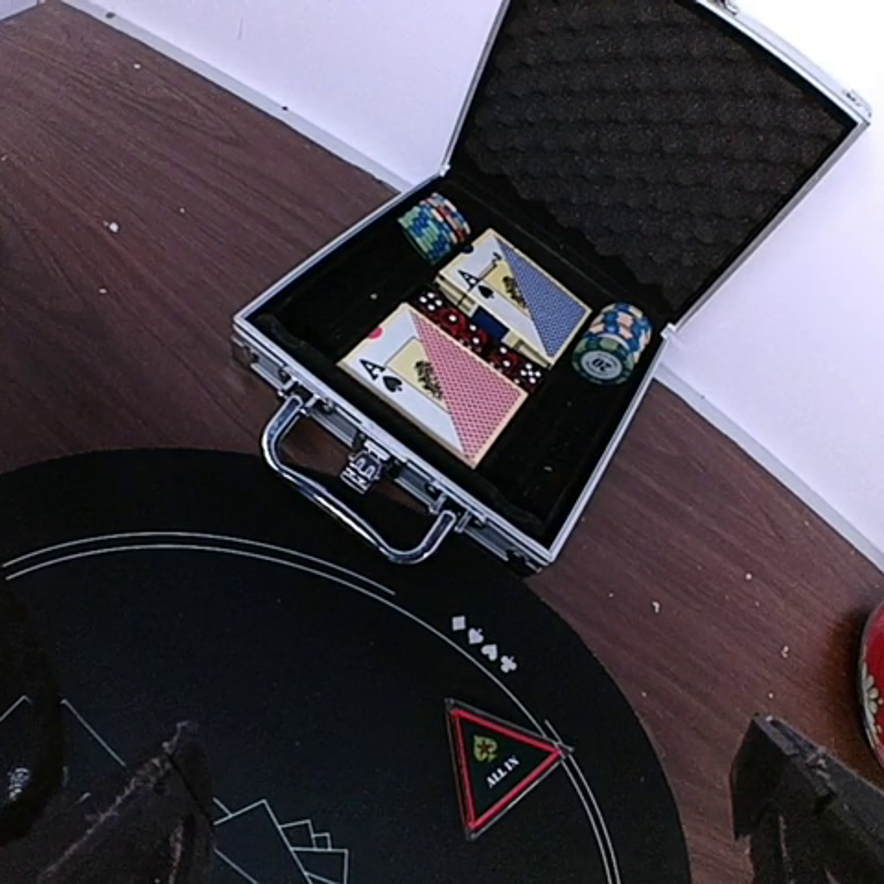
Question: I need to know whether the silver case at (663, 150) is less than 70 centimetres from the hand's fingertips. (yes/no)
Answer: yes

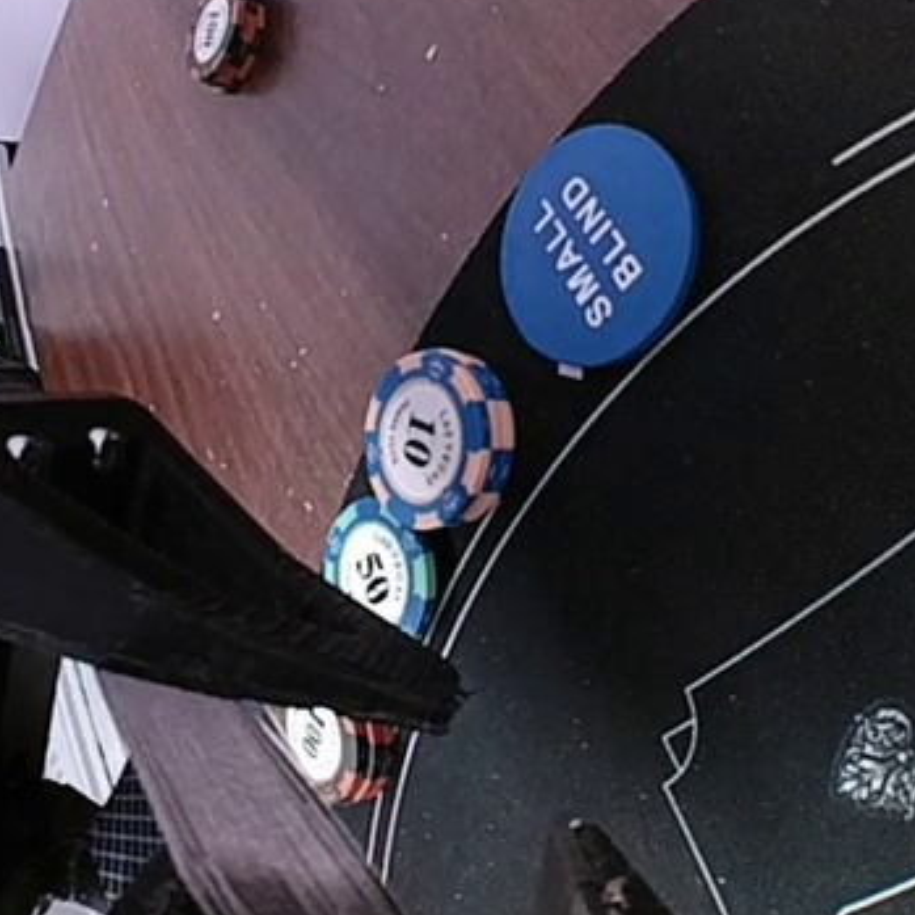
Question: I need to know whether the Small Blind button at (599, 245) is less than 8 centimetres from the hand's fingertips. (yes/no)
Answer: no

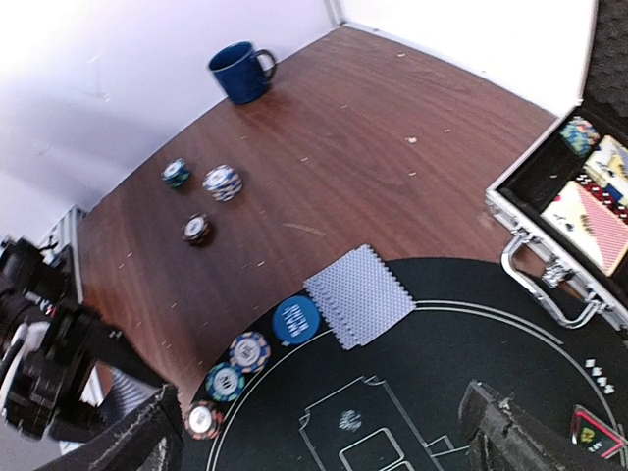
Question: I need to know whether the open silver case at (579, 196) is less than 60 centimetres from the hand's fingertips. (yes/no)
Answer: yes

